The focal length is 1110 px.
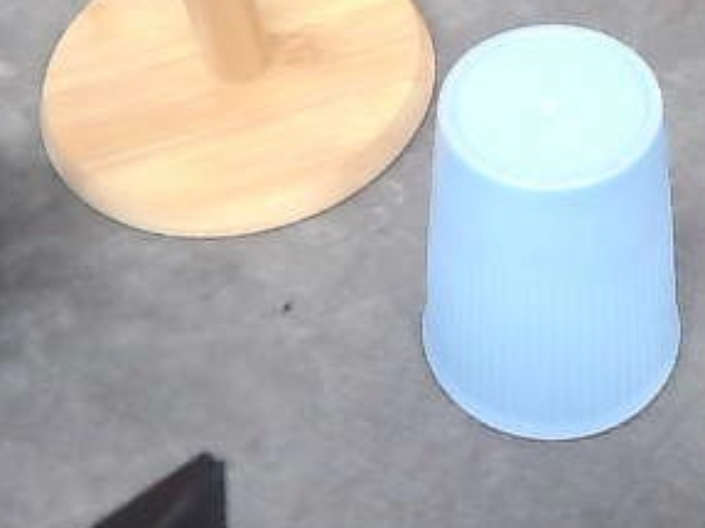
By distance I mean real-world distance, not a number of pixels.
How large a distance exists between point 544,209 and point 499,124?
1.00 inches

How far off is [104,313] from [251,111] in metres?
0.09

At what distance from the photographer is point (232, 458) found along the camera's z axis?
35.3 cm

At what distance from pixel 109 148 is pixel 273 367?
11.0 centimetres

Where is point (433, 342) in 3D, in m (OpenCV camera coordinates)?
(0.025, 0.025, 0.349)

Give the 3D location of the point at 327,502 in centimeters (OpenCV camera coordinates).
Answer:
(-0.7, 7.1, 34.0)

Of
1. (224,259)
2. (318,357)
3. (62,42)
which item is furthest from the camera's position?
(62,42)

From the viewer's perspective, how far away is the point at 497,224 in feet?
0.90

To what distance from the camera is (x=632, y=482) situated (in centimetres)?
32.8

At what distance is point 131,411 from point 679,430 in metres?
0.17

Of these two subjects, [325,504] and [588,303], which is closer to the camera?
[588,303]

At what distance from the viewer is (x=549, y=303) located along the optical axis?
291 millimetres

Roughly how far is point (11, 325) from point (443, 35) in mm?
195

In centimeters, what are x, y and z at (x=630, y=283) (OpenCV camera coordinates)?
(7.5, 0.5, 29.5)

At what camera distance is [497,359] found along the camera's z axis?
0.32 m

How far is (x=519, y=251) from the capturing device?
279mm

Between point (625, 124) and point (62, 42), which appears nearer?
point (625, 124)

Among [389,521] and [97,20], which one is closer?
[389,521]

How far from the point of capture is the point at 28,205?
42.4 cm

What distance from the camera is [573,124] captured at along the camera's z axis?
0.890 ft

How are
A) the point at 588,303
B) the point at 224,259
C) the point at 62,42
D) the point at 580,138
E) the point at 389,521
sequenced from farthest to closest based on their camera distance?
1. the point at 62,42
2. the point at 224,259
3. the point at 389,521
4. the point at 588,303
5. the point at 580,138

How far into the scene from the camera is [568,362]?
1.014 feet

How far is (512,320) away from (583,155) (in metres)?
0.06
